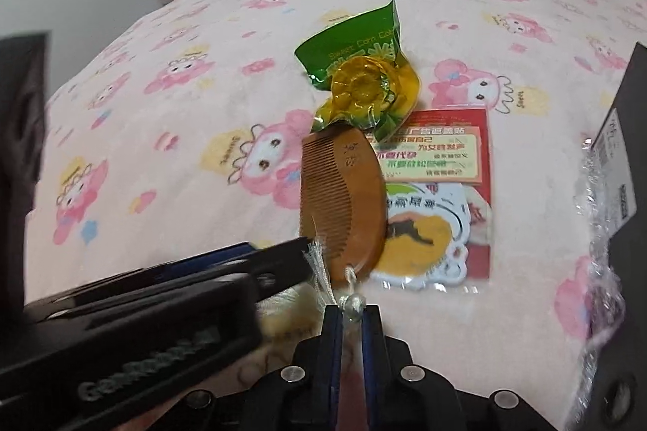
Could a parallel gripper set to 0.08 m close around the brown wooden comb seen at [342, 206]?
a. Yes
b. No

a

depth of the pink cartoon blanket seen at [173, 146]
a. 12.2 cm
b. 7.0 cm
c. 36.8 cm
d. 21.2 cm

d

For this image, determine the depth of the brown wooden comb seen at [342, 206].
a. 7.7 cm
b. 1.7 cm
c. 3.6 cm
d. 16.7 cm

d

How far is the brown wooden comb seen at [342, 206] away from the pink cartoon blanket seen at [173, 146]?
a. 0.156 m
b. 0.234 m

a

